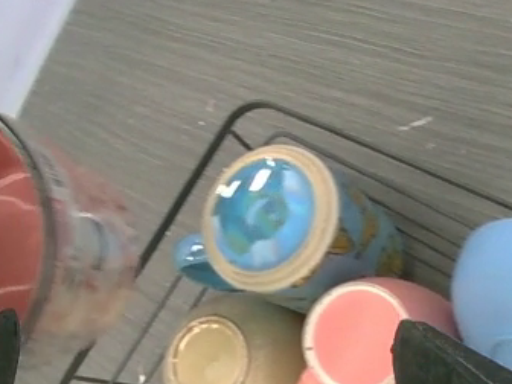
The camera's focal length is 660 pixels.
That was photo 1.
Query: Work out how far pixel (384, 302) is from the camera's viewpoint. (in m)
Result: 0.323
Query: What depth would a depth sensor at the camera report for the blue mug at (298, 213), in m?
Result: 0.348
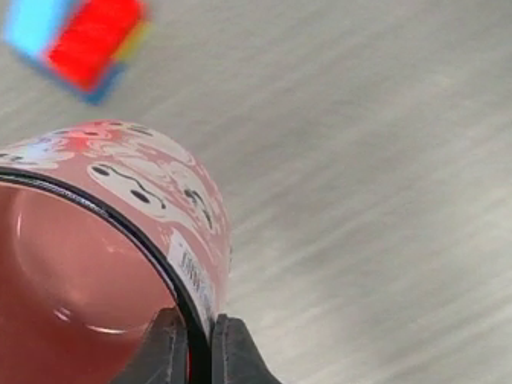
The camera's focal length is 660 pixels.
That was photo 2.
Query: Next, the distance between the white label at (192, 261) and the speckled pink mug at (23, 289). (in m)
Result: 0.075
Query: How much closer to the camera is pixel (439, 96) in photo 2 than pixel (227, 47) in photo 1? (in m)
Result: 0.195
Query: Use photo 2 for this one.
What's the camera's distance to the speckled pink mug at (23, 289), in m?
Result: 0.183
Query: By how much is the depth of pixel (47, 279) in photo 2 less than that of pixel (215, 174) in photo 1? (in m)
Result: 0.375
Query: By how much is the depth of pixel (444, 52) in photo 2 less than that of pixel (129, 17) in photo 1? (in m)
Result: 0.272
